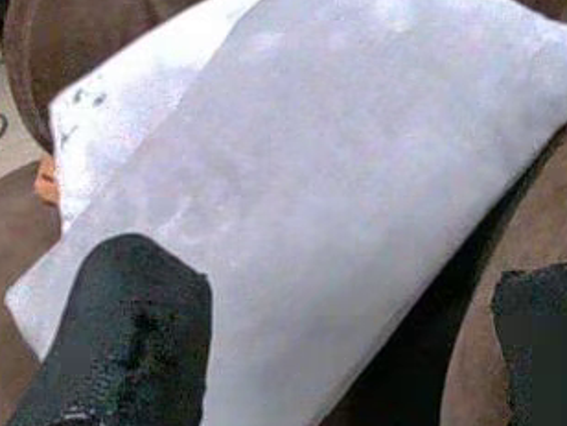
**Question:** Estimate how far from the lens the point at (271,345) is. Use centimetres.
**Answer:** 44.7 centimetres.

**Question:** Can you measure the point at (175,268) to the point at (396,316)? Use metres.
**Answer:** 0.402 metres.

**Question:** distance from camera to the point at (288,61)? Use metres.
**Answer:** 0.486 metres.

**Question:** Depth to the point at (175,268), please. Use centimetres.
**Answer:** 9.1 centimetres.

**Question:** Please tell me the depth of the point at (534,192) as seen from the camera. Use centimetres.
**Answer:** 44.8 centimetres.

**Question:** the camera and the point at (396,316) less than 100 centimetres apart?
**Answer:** Yes.

